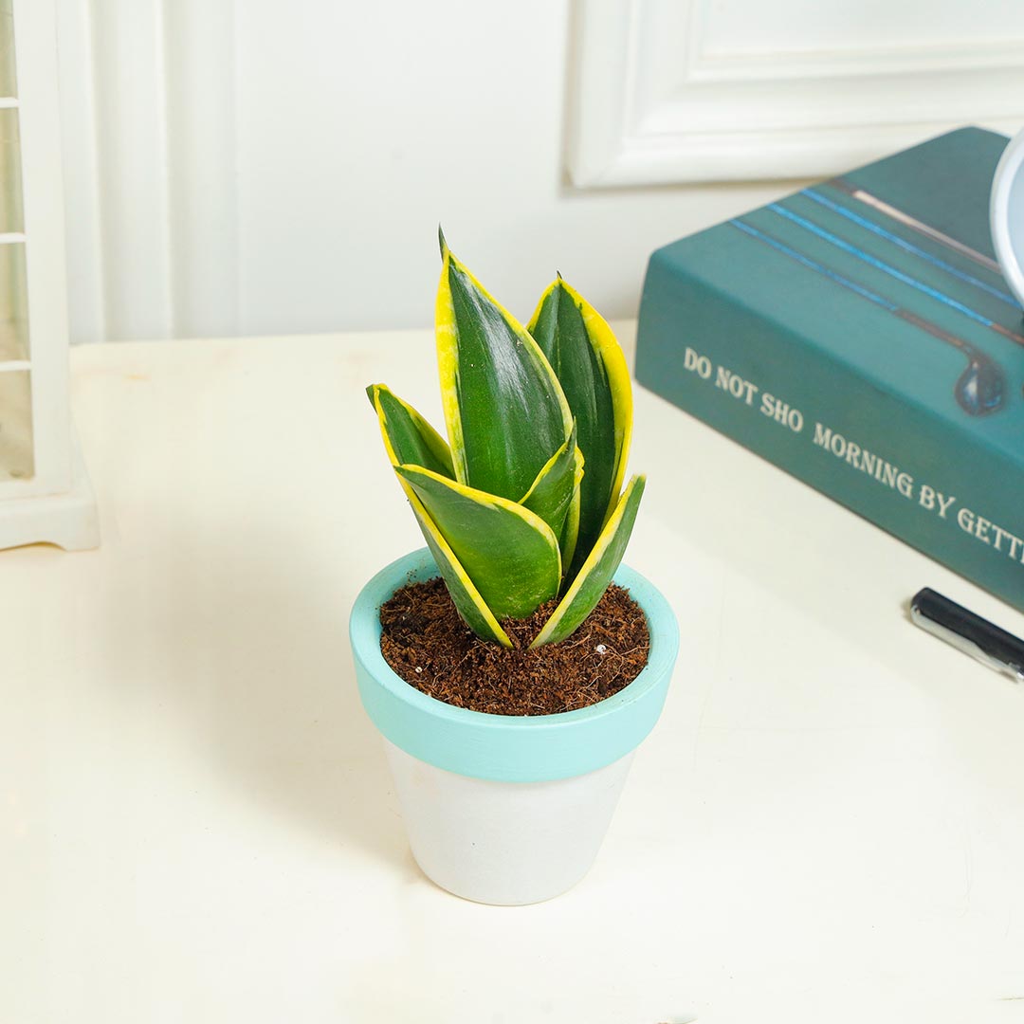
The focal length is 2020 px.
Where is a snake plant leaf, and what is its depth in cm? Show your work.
Position in the image: (588, 398)
Endpoints: (559, 276), (574, 575)
Apparent size = √((574 − 559)² + (575 − 276)²) = 299 px
Real size ≈ 9.8 cm
Distance from the camera = focal length × real size ÷ apparent size = 2020 × 9.8 ÷ 299 = 66.2 cm
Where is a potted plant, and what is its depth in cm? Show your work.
Position in the image: (514, 599)
Endpoints: (503, 901), (560, 277)
Apparent size = √((560 − 503)² + (901 − 277)²) = 627 px
Real size ≈ 20.0 cm
Distance from the camera = focal length × real size ÷ apparent size = 2020 × 20.0 ÷ 627 = 64.4 cm
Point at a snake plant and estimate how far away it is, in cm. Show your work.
Position in the image: (521, 457)
Endpoints: (444, 239), (536, 644)
Apparent size = √((536 − 444)² + (644 − 239)²) = 415 px
Real size ≈ 13.1 cm
Distance from the camera = focal length × real size ÷ apparent size = 2020 × 13.1 ÷ 415 = 63.8 cm
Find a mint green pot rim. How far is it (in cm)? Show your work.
Position in the image: (509, 732)
Endpoints: (358, 683), (660, 714)
Apparent size = √((660 − 358)² + (714 − 683)²) = 304 px
Real size ≈ 9.5 cm
Distance from the camera = focal length × real size ÷ apparent size = 2020 × 9.5 ÷ 304 = 63.1 cm
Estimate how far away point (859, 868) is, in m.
0.71
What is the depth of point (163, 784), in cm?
73.7
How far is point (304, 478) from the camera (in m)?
0.93
